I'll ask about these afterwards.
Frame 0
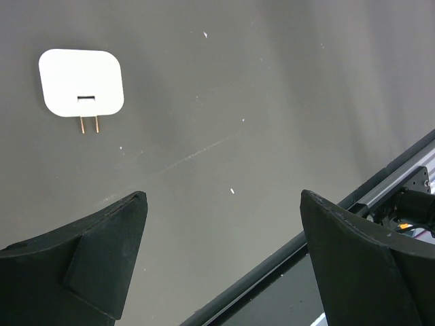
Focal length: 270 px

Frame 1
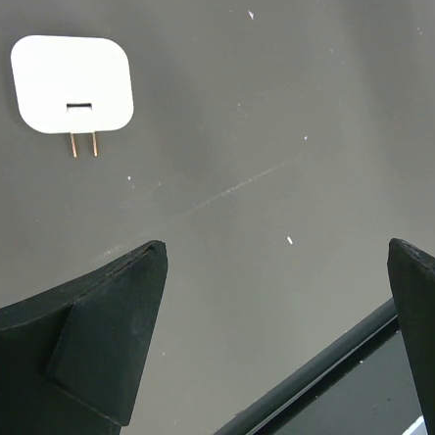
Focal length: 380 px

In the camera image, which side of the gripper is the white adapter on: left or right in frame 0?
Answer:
left
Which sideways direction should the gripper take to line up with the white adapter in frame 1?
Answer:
left
